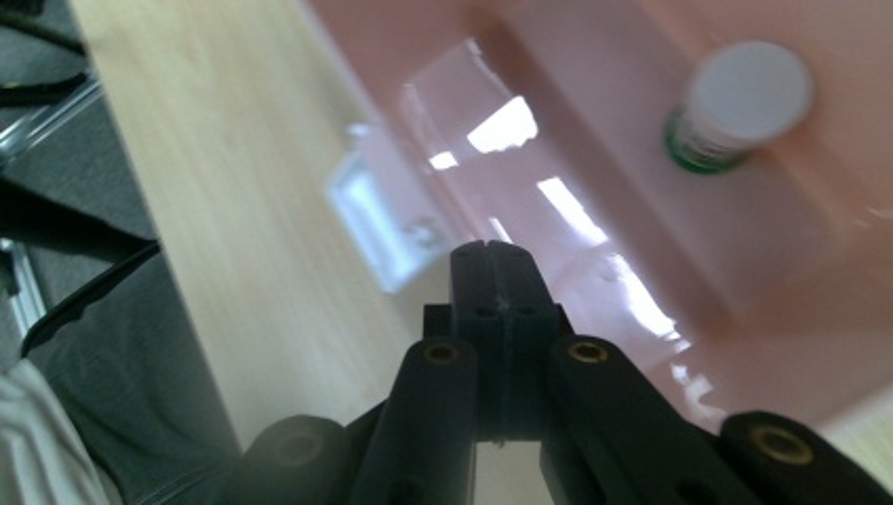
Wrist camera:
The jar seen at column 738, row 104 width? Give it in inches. 1.5 in, roughly.
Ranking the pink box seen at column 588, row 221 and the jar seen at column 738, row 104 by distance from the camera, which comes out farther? The pink box is the farther one.
